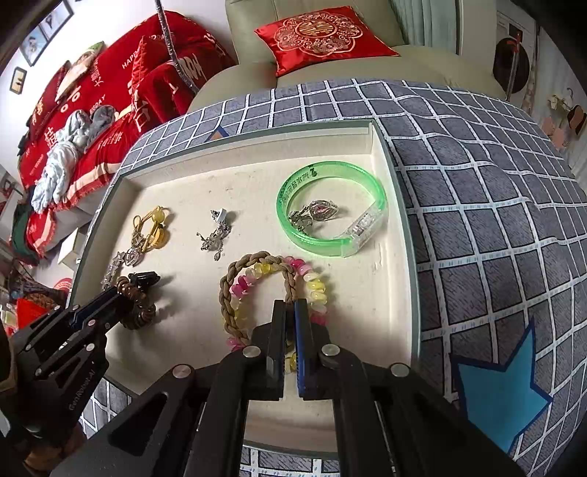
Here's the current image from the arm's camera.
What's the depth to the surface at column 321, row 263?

~14.0 centimeters

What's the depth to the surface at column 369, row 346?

~11.2 centimeters

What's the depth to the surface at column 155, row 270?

~16.9 centimeters

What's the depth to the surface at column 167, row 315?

~14.9 centimeters

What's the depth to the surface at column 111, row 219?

~20.5 centimeters

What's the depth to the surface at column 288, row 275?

~13.5 centimeters

